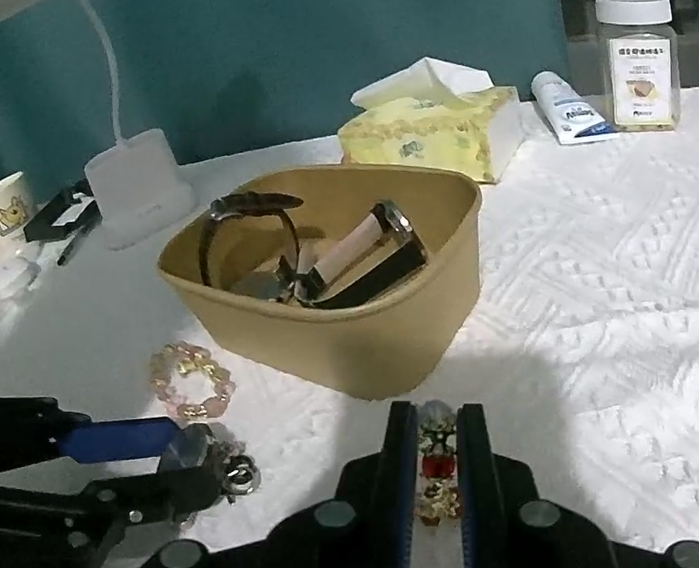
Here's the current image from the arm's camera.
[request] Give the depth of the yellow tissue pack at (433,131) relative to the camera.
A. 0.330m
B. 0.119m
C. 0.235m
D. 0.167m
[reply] A.
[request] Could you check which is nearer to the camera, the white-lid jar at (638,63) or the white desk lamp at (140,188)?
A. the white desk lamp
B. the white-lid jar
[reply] B.
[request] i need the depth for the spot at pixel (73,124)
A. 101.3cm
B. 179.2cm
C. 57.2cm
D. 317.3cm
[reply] C.
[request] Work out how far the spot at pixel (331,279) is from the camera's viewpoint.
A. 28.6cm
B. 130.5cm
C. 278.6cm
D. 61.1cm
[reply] A.
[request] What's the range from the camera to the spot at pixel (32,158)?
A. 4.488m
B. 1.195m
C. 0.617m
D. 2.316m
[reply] C.
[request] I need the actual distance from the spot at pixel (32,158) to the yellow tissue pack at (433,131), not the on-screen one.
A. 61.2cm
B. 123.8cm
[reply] A.
